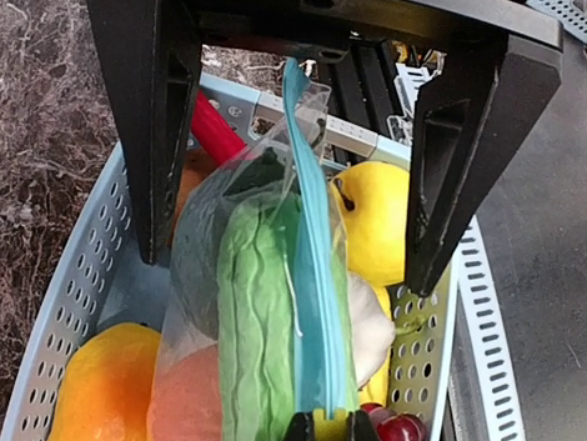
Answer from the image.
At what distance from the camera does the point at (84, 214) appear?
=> 20.1 centimetres
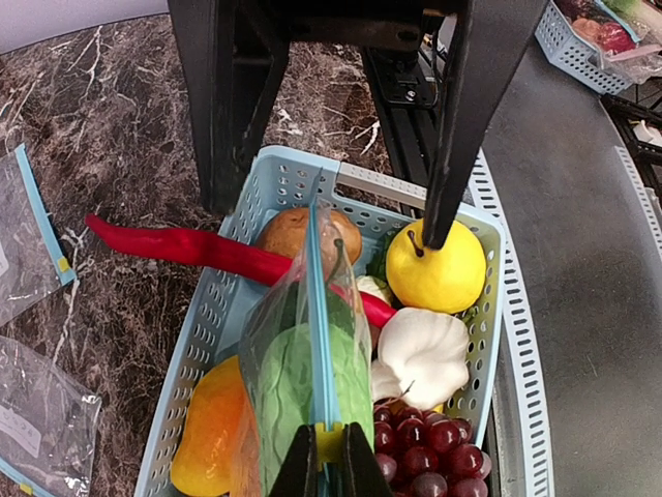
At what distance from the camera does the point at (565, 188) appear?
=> 39.7 centimetres
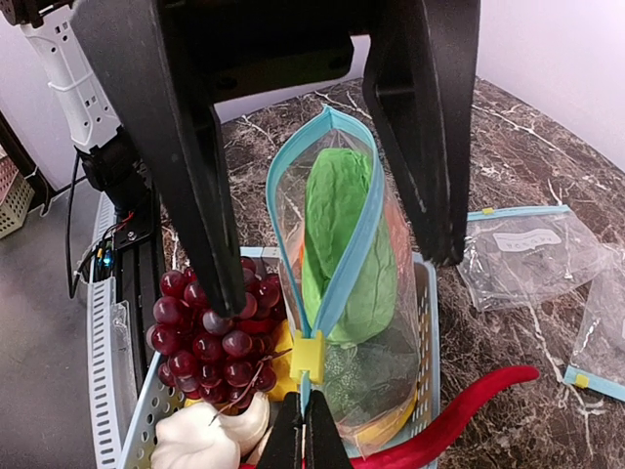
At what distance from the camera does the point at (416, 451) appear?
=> 15.5 centimetres
